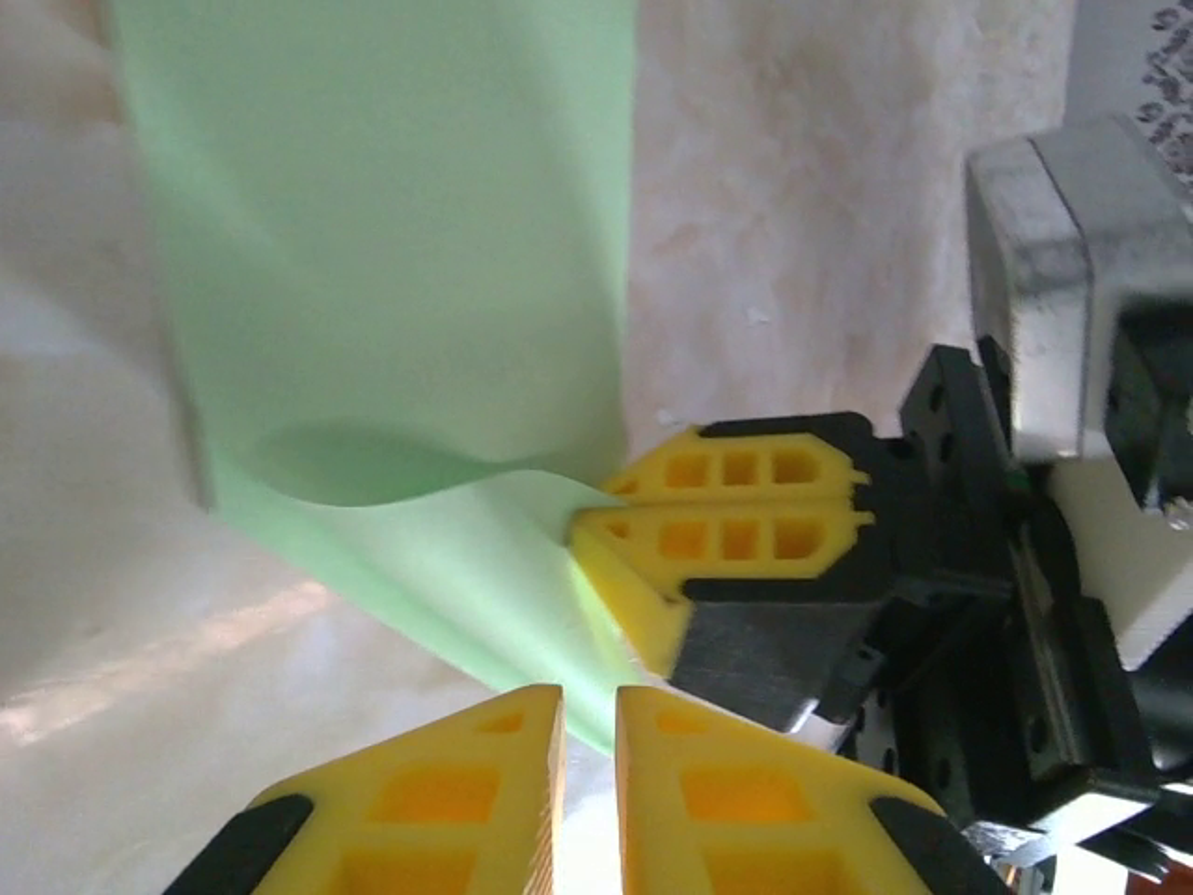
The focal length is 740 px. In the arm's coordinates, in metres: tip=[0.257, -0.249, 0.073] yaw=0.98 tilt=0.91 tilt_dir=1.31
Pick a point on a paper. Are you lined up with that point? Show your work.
Paper: pixel (386, 181)
Going straight down, the gripper lands at: (334, 603)
Error right in the image ≈ 0.014 m
Error up in the image ≈ 0.073 m
Image right, in the arm's axes = (cos(yaw), sin(yaw)) = (cos(0.98), sin(0.98)) = (0.557, 0.830)
Image up, in the arm's axes = (-sin(yaw), cos(yaw)) = (-0.830, 0.557)
Move = error right × image right + error up × image up = 0.014 × (0.557, 0.830) + 0.073 × (-0.830, 0.557) = (-0.053, 0.052) m
Target = tip + move = (0.257, -0.249) + (-0.053, 0.052) = (0.204, -0.197) m
Distance to move = √((-0.053)² + 0.052²) = 0.074 m
Lined up (within 0.02 m)? 0.074 ≥ 0.02, so no
